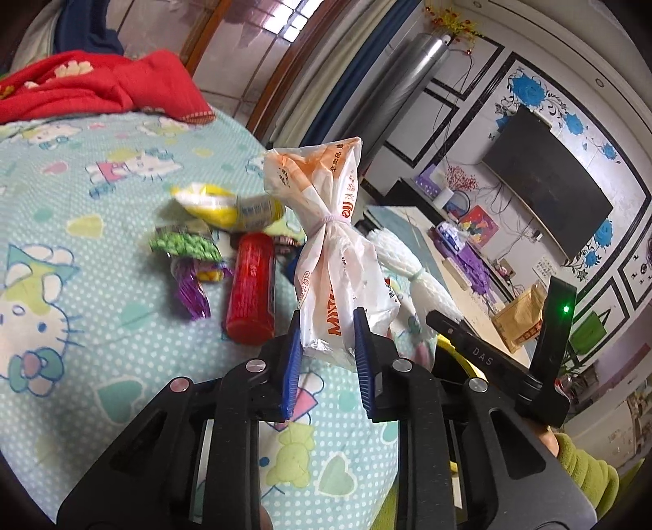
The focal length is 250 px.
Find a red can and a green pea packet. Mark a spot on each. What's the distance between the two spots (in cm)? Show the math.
Red can: pixel (251, 298), depth ≈ 16.2 cm
Green pea packet: pixel (183, 245), depth ≈ 14.0 cm
Offset in the image plane ≈ 5.2 cm
Depth offset = 16.2 - 14.0 = 2.2 cm
Total distance = √(offset in the image plane² + depth offset²) = √(5.2² + 2.2²) = 5.6 cm
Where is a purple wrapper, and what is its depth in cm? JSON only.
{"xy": [190, 290], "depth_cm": 12.4}
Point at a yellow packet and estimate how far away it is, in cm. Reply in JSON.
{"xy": [212, 206], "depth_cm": 20.3}
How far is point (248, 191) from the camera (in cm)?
30.4
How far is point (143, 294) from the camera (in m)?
0.14
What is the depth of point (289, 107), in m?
1.78
